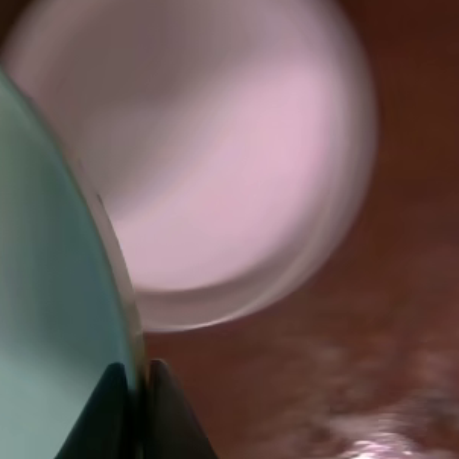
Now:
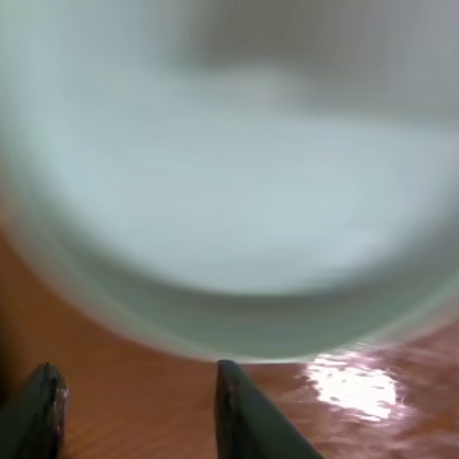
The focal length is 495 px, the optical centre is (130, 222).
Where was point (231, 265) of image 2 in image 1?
[220, 259]
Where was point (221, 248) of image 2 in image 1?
[211, 248]
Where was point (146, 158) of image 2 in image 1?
[152, 194]
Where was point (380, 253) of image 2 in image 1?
[317, 230]
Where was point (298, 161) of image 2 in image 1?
[251, 177]
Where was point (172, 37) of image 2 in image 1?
[159, 113]
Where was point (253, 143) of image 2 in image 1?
[220, 170]
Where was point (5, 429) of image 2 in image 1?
on the gripper
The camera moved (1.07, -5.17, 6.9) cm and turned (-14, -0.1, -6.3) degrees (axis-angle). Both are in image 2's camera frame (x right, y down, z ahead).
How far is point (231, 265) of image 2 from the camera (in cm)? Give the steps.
In image 1: (220, 259)
Lens distortion: small
Corrected for the turn = (220, 259) rotated by (14, 0.1, 6.3) degrees = (224, 147)
Shift in y = 147 - 265 = -118 px
Pixels from centre = 147 - 222 = -75 px
Depth = (focal length × move down - pixels from centre × move ahead) / shift = (495 × (-5.17) - (-75) × 6.9) / (-118) = (-2559.15 - (-517.5)) / (-118) = -2041.65 / (-118) = 17.3 cm
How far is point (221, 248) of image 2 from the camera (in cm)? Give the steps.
In image 1: (211, 248)
Lens distortion: small
Corrected for the turn = (211, 248) rotated by (14, 0.1, 6.3) degrees = (216, 135)
Shift in y = 135 - 248 = -113 px
Pixels from centre = 135 - 222 = -87 px
Depth = (focal length × move down - pixels from centre × move ahead) / shift = (495 × (-5.17) - (-87) × 6.9) / (-113) = (-2559.15 - (-600.3)) / (-113) = -1958.85 / (-113) = 17.3 cm
